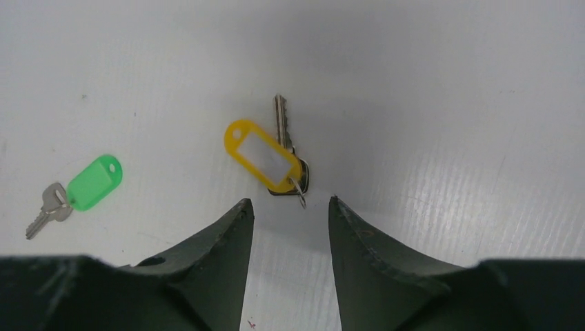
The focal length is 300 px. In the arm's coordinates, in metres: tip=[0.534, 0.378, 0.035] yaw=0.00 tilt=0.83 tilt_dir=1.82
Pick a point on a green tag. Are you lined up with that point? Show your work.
Green tag: at (98, 179)
Where the gripper would land if it went straight down: (295, 200)
Error right in the image ≈ -0.130 m
Error up in the image ≈ 0.007 m
Image right, in the arm's axes = (cos(yaw), sin(yaw)) = (cos(0.00), sin(0.00)) = (1.000, 0.000)
Image up, in the arm's axes = (-sin(yaw), cos(yaw)) = (0.000, 1.000)
Move = error right · image right + error up · image up = -0.130 · (1.000, 0.000) + 0.007 · (0.000, 1.000) = (-0.130, 0.007) m
New position = tip + move = (0.534, 0.378) + (-0.130, 0.007) = (0.404, 0.385) m
Length of the move = √((-0.130)² + 0.007²) = 0.130 m
Lined up (within 0.02 m)? 0.130 ≥ 0.02, so no
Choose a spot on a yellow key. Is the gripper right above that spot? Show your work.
Yellow key: at (256, 151)
Where the gripper would land if it went straight down: (295, 200)
Error right in the image ≈ -0.021 m
Error up in the image ≈ 0.025 m
Image right, in the arm's axes = (cos(yaw), sin(yaw)) = (cos(0.00), sin(0.00)) = (1.000, 0.000)
Image up, in the arm's axes = (-sin(yaw), cos(yaw)) = (0.000, 1.000)
Move = error right · image right + error up · image up = -0.021 · (1.000, 0.000) + 0.025 · (0.000, 1.000) = (-0.021, 0.025) m
New position = tip + move = (0.534, 0.378) + (-0.021, 0.025) = (0.513, 0.403) m
Length of the move = √((-0.021)² + 0.025²) = 0.033 m
Lined up (within 0.02 m)? 0.033 ≥ 0.02, so no
